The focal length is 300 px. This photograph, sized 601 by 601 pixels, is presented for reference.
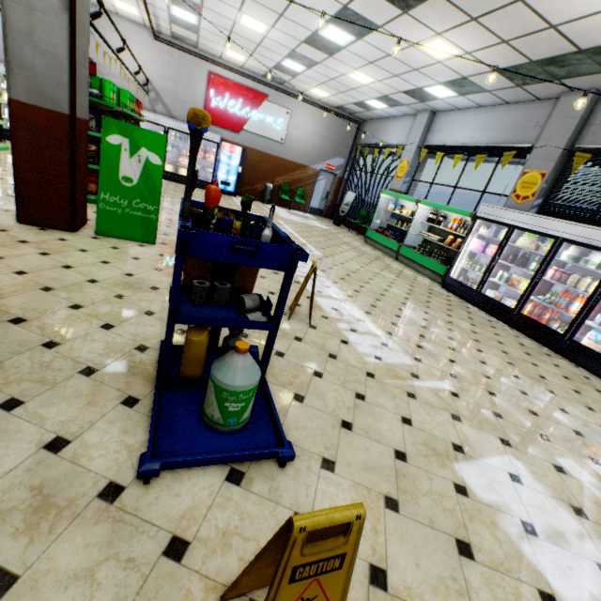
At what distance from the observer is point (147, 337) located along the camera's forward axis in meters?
2.71

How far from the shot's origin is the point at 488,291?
23.4ft

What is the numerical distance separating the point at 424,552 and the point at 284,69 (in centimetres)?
1366

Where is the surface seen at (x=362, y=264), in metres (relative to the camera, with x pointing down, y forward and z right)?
(-0.99, 8.20, 1.70)

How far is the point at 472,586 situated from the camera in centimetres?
158

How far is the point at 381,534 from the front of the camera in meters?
1.69

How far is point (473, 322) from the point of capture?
6.05 meters

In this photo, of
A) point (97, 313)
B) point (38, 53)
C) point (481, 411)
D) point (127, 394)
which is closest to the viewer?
point (127, 394)

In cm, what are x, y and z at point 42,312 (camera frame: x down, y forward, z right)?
(10, 263, -226)

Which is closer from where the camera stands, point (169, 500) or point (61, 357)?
point (169, 500)

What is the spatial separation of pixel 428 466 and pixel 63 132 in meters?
5.61

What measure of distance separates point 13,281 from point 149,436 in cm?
251

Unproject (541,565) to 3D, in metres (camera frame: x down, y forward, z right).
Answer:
(1.58, 1.79, 1.43)

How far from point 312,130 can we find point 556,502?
51.1 feet

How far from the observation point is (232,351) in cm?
184

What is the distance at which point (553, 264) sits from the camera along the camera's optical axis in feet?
20.1

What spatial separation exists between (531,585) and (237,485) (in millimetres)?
1723

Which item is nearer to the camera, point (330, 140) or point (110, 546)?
point (110, 546)

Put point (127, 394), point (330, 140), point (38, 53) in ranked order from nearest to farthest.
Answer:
1. point (127, 394)
2. point (38, 53)
3. point (330, 140)

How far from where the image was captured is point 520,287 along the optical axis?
6531 millimetres

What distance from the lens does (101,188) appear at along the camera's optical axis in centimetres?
452

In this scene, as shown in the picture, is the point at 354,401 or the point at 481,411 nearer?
the point at 354,401

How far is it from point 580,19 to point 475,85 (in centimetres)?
343
